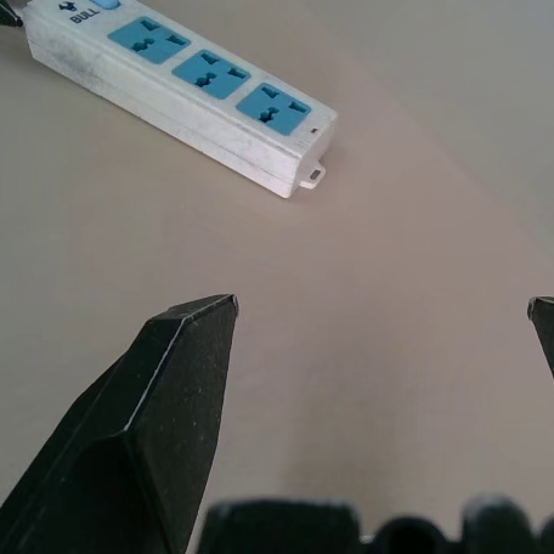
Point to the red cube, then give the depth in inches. I'd need a view that shows the red cube, and this one doesn't.
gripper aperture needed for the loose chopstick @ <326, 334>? I can't tell, because I don't see any loose chopstick.
